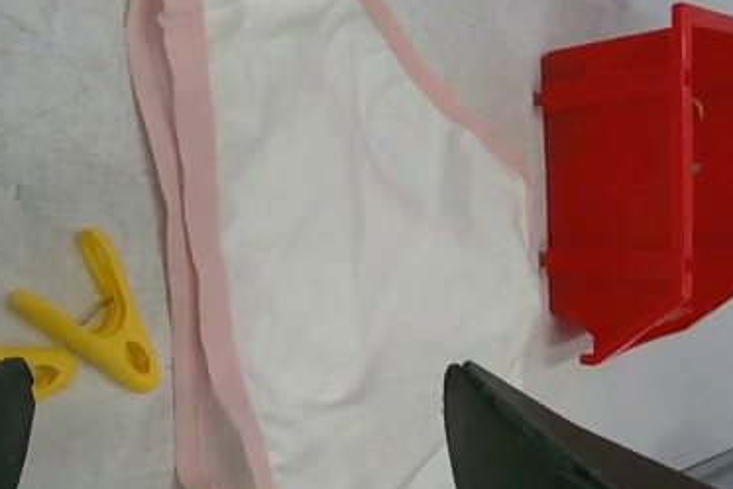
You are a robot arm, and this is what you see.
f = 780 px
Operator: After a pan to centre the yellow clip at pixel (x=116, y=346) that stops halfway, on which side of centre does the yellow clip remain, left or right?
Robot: left
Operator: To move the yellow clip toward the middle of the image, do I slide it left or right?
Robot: right
